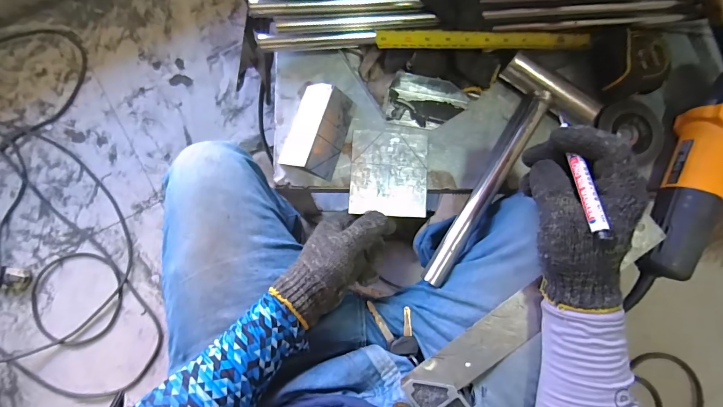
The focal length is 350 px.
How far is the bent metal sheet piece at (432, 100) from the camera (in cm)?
43.6
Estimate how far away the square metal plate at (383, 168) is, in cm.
42.5
